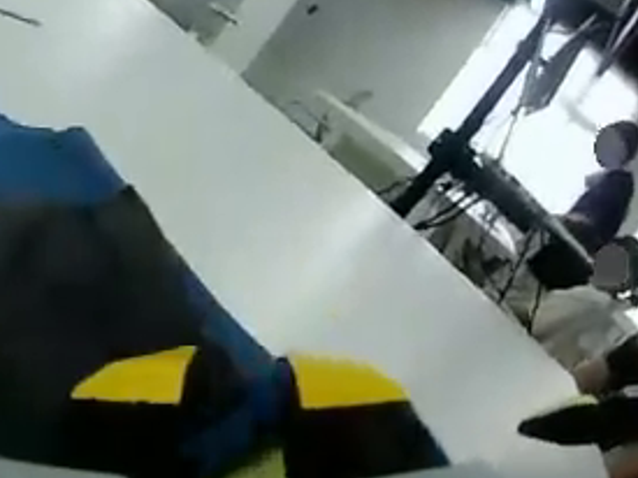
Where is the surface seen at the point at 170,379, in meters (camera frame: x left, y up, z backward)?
(0.031, -0.032, -0.101)

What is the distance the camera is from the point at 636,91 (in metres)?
3.890

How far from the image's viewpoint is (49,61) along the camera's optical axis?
0.817 feet

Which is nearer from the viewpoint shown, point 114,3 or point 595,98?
point 114,3

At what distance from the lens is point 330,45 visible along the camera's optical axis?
4591 millimetres

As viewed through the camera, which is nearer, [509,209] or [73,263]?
[73,263]

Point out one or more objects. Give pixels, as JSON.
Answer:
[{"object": "table", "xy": [240, 161]}]

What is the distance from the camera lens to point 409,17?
438.9 centimetres

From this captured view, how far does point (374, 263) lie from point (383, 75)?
4.455 metres

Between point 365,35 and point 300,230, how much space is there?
4.646 metres

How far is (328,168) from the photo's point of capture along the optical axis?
586 millimetres

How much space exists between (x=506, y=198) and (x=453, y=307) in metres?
0.407

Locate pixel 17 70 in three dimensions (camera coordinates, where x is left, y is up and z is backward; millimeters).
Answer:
(156, 84, -208)

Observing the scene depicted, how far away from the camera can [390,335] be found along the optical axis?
283mm

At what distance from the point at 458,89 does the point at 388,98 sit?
688 mm

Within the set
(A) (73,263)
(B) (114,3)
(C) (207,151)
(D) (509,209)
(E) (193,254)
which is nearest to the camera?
(A) (73,263)

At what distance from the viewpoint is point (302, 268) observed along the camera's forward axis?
27.6 centimetres

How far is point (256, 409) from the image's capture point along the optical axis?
13.1 centimetres
